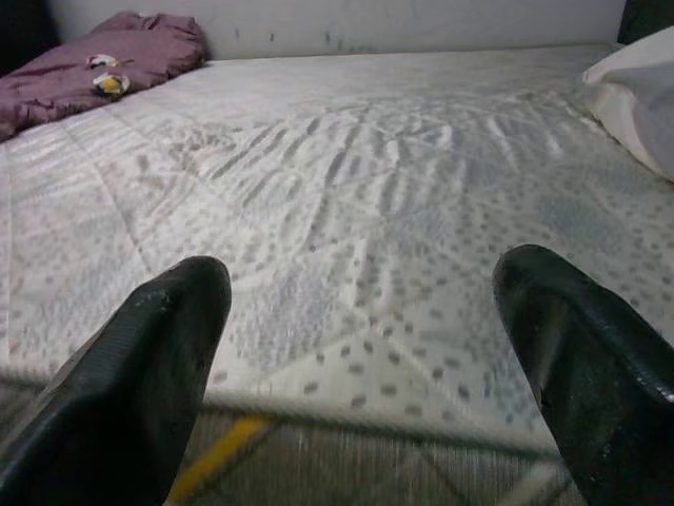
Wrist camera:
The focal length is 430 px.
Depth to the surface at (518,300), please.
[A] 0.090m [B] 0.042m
[A] 0.090m
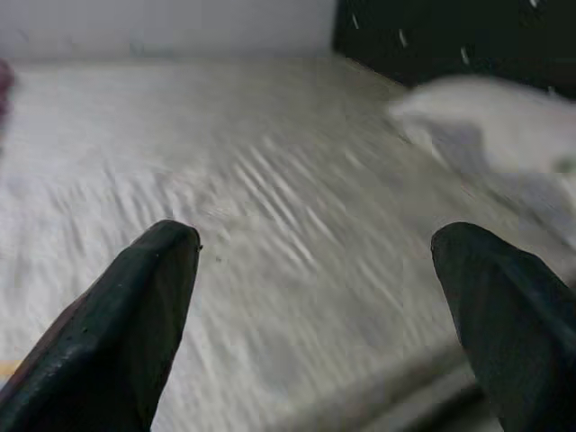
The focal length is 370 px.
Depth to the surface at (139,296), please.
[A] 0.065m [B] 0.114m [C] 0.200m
[A] 0.065m
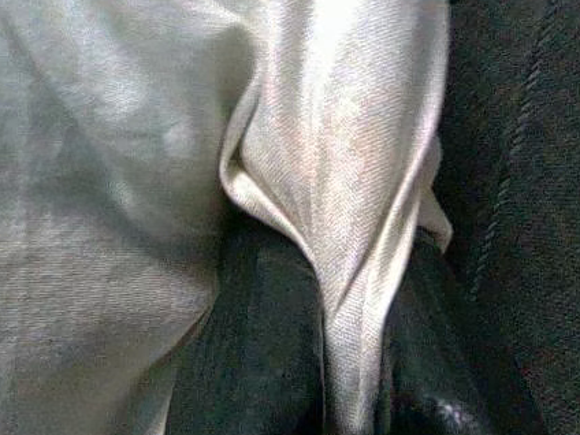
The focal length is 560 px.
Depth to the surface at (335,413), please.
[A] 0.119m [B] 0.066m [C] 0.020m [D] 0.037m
[B] 0.066m
